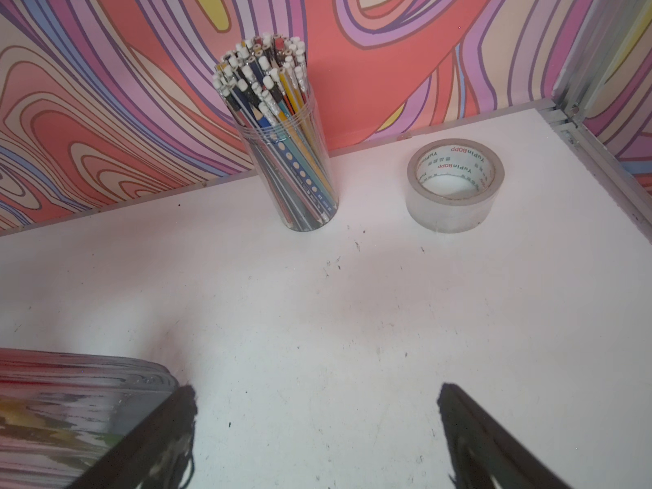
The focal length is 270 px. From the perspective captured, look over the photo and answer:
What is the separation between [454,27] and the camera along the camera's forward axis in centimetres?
34.8

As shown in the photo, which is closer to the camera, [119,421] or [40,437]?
[40,437]

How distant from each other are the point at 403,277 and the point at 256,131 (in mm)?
207

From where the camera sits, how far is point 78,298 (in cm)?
39.1

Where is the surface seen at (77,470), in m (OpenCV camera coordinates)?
(-0.184, 0.157, 0.198)

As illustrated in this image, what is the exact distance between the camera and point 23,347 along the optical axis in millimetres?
365

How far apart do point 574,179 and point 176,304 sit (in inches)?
19.88

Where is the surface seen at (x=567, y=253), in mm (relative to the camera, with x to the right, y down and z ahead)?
(245, 9, 285)

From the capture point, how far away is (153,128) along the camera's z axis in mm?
422

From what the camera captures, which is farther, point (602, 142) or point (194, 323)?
point (602, 142)

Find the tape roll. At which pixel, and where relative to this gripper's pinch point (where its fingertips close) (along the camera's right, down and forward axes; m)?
(450, 212), offset (0.134, -0.083, 0.201)

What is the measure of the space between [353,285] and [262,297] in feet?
0.363

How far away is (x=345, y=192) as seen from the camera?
15.39 inches

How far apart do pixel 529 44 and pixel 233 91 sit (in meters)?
0.393

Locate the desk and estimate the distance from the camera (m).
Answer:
(322, 318), 0.300 m

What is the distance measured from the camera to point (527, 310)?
0.264 metres

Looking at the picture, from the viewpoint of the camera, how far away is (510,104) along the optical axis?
0.428 m

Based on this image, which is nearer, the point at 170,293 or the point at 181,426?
the point at 181,426

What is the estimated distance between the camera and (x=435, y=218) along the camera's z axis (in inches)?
12.29
